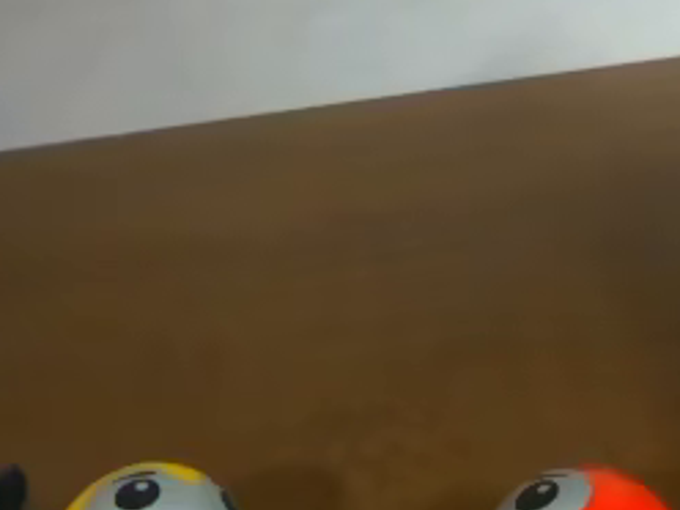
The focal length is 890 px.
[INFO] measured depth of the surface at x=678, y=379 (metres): 0.342
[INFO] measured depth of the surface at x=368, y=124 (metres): 0.596
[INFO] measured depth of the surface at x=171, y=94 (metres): 0.635
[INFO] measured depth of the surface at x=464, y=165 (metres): 0.523
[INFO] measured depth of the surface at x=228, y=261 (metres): 0.481
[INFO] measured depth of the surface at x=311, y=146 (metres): 0.583
